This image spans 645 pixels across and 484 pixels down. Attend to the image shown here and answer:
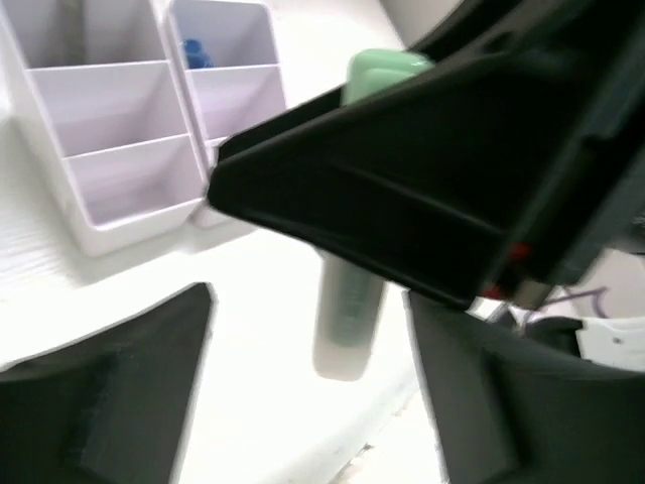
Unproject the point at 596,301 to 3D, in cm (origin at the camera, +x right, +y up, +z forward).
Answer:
(50.2, -10.0, 72.3)

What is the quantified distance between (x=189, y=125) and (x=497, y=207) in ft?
0.910

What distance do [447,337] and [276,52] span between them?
335 mm

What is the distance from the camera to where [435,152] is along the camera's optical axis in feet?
0.315

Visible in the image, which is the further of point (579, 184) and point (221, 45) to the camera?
point (221, 45)

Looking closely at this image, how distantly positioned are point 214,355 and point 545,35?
34.4cm

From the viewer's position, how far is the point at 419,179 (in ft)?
0.325

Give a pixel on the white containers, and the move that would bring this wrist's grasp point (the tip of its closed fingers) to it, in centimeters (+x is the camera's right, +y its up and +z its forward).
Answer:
(121, 151), offset (-14.0, 8.5, 13.1)

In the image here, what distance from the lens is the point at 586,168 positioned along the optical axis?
9.5 cm

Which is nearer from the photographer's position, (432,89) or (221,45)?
(432,89)

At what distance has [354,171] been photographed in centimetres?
10.0

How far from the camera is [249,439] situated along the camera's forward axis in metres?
0.351

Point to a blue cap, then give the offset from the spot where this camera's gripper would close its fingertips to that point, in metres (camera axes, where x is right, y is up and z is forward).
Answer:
(194,48), offset (-0.097, 0.171, 0.155)

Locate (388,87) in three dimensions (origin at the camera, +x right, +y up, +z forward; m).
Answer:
(0.017, 0.043, 0.105)

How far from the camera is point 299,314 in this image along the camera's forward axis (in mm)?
421

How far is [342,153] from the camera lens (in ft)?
0.323

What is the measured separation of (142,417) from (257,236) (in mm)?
337

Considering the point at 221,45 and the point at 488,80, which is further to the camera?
the point at 221,45

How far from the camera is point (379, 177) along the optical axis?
100 mm
